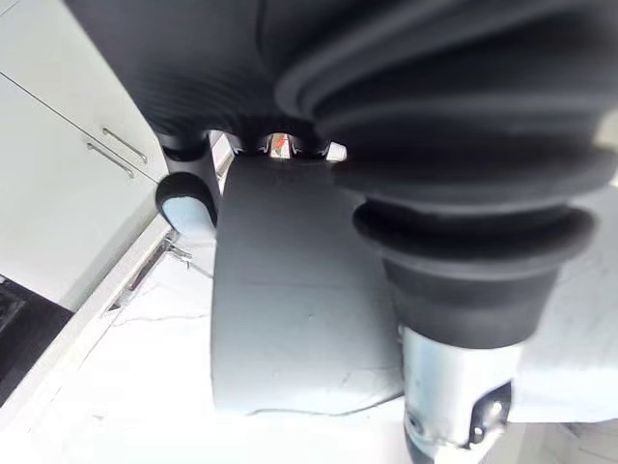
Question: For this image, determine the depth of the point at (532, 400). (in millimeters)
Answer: ~94 mm

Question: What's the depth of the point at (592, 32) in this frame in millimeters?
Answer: ~38 mm

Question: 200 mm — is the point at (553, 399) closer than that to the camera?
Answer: Yes

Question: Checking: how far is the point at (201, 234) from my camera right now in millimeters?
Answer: ~123 mm

